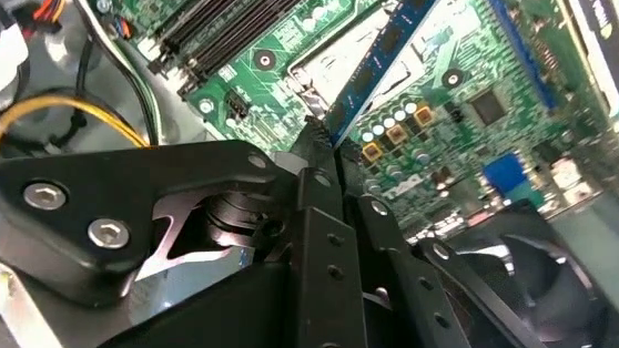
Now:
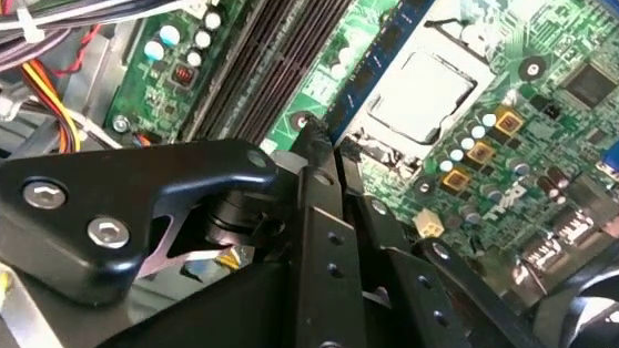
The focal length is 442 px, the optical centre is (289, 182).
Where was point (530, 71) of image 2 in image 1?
[450, 80]
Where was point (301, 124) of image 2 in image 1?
[262, 62]
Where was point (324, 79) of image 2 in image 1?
[294, 29]
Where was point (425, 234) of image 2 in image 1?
hidden
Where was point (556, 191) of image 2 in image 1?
[443, 185]
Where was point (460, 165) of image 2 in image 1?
[378, 141]
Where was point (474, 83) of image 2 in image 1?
[408, 74]
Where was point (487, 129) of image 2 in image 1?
[407, 115]
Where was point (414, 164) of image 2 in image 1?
hidden
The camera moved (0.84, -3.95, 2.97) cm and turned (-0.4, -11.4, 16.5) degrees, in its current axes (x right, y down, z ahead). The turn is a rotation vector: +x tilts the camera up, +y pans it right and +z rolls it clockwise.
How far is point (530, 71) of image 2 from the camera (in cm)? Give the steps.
Match in image 1: (450, 80)
Lens distortion: small
With the camera's turn undone = (450, 80) rotated by (0.4, 11.4, -16.5) degrees = (517, 8)
Disparity in y = 8 − 71 = -63 px
Pixels from centre = 8 − 182 = -174 px
Depth = (focal length × move down − pixels from centre × move ahead) / disparity = (442 × (-3.95) − (-174) × 2.97) / (-63) = (-1745.9 − (-516.78)) / (-63) = -1229.12 / (-63) = 19.5 cm
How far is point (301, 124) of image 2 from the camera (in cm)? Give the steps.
Match in image 1: (262, 62)
Lens distortion: small
With the camera's turn undone = (262, 62) rotated by (0.4, 11.4, -16.5) degrees = (315, 59)
Disparity in y = 59 − 124 = -65 px
Pixels from centre = 59 − 182 = -123 px
Depth = (focal length × move down − pixels from centre × move ahead) / disparity = (442 × (-3.95) − (-123) × 2.97) / (-65) = (-1745.9 − (-365.31)) / (-65) = -1380.59 / (-65) = 21.2 cm
